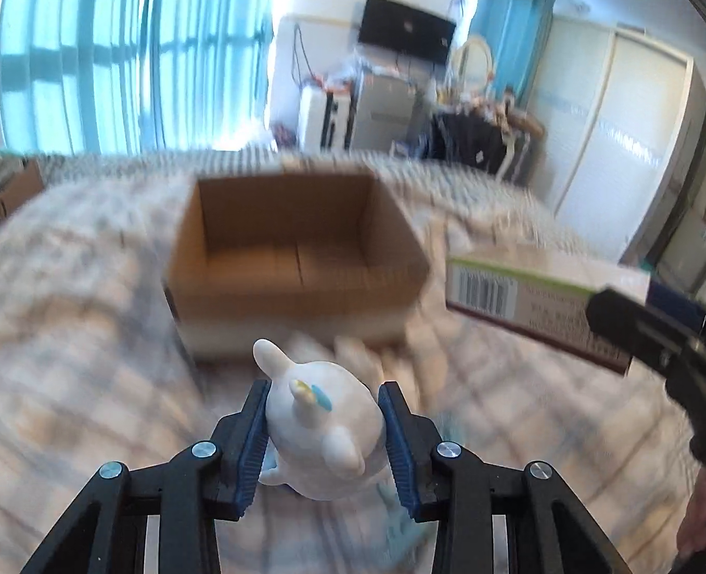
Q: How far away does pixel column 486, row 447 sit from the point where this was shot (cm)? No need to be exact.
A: 21 centimetres.
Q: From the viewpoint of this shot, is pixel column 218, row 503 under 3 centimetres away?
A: No.
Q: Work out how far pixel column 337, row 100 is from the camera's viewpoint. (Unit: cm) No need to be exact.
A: 174 centimetres.
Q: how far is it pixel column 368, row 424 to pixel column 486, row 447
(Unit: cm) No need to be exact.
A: 17 centimetres.
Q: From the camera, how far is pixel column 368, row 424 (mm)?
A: 94 millimetres.
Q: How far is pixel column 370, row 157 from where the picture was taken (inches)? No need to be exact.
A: 26 inches.
